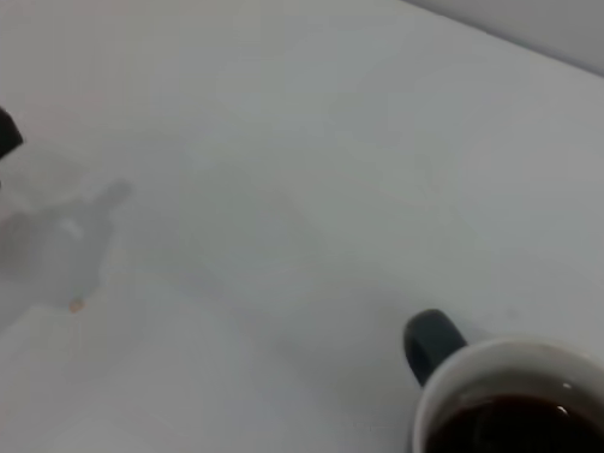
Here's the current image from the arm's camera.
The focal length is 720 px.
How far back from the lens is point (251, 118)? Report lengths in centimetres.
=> 47.5 cm
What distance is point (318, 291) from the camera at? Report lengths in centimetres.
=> 38.2 cm
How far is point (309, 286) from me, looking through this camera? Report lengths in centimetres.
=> 38.6 cm
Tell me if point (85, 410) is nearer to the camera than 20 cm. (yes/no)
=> no
